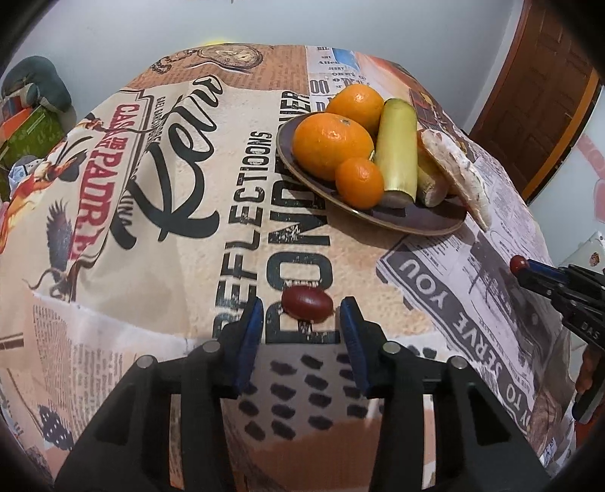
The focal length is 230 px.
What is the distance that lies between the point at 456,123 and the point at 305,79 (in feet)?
6.785

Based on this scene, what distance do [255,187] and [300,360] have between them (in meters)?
0.125

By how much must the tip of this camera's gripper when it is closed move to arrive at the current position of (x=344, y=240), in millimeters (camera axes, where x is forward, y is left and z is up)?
(30, -29, 37)

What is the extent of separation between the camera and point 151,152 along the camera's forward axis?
0.159 metres

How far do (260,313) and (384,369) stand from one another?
67mm

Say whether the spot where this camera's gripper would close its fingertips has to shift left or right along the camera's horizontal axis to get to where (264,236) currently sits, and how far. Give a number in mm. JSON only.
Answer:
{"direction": "left", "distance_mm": 25}

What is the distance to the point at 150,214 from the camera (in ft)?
0.482

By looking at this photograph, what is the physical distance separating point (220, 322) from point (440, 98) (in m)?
2.052

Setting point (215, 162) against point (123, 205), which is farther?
point (215, 162)

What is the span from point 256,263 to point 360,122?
161 mm

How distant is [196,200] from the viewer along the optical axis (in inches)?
6.29

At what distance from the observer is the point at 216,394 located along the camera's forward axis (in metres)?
0.061

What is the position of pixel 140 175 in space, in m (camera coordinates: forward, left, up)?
(0.146, 0.128, 0.054)

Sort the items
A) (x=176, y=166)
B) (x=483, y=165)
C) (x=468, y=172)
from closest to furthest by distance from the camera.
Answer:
(x=468, y=172)
(x=176, y=166)
(x=483, y=165)

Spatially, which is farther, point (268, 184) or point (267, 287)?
point (268, 184)

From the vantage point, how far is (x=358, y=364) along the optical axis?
0.075 metres

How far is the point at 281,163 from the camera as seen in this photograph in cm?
19.2

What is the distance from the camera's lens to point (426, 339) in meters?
0.123

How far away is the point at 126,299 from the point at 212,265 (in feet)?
0.200

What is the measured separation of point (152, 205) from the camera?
151mm

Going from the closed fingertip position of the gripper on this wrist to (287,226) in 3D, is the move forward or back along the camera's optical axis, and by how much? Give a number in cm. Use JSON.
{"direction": "forward", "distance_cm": 2.9}

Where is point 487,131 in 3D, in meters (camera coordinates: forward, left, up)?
(1.392, -1.640, 1.000)

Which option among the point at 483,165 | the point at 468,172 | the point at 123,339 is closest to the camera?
the point at 123,339

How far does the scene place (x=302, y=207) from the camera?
172mm

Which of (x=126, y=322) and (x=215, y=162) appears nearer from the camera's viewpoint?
(x=126, y=322)

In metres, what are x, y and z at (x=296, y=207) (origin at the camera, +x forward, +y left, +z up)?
(0.171, 0.005, 0.027)

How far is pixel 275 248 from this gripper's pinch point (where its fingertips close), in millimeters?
41
